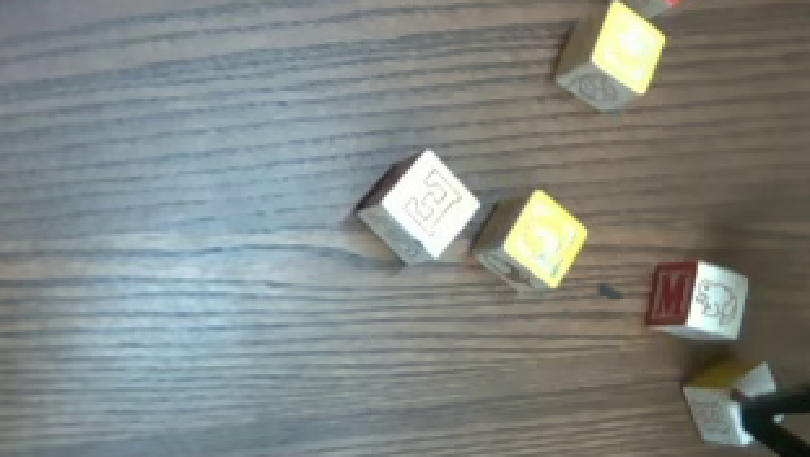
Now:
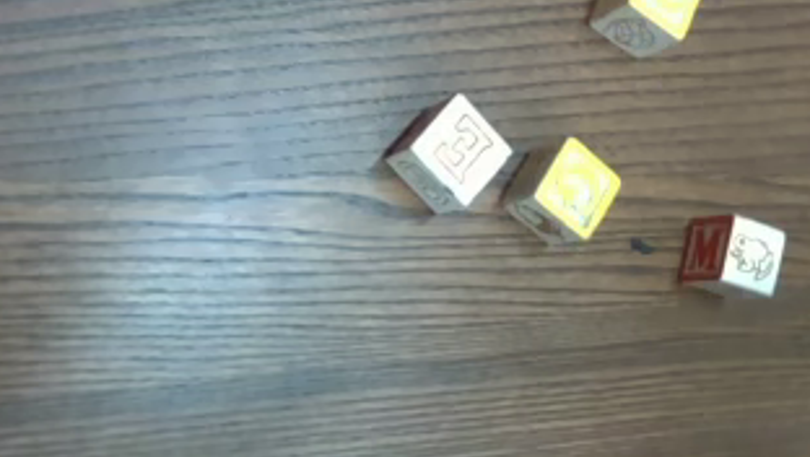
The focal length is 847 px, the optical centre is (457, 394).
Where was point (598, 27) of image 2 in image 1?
[562, 82]
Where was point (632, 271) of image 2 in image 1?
[600, 316]
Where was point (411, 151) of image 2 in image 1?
[381, 206]
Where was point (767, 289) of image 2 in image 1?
[731, 332]
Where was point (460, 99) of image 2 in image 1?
[429, 155]
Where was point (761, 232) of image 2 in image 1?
[725, 277]
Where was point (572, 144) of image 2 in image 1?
[539, 195]
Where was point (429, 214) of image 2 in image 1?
[401, 265]
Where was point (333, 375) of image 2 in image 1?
[308, 424]
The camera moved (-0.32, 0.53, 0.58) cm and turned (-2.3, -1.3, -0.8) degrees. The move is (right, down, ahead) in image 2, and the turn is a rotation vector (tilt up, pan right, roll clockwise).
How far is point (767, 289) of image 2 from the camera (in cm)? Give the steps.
In image 1: (731, 332)
Lens distortion: small
With the camera's turn undone = (731, 332) rotated by (2.3, 1.3, 0.8) degrees = (755, 301)
Parallax in x = 755 - 767 = -12 px
Pixels from centre = 755 - 457 = 298 px
Depth = (focal length · move right - pixels from centre · move ahead) / parallax = (847 · (-0.32) - 298 · 0.58) / (-12) = (-271.04 - 172.84) / (-12) = -443.88 / (-12) = 37.0 cm
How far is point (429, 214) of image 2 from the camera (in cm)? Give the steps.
In image 1: (401, 265)
Lens distortion: small
With the camera's turn undone = (401, 265) rotated by (2.3, 1.3, 0.8) degrees = (422, 230)
Parallax in y = 230 - 214 = 16 px
Pixels from centre = 230 - 394 = -164 px
Depth = (focal length · move down - pixels from centre · move ahead) / parallax = (847 · 0.53 - (-164) · 0.58) / 16 = (448.91 - (-95.12)) / 16 = 544.03 / 16 = 34.0 cm
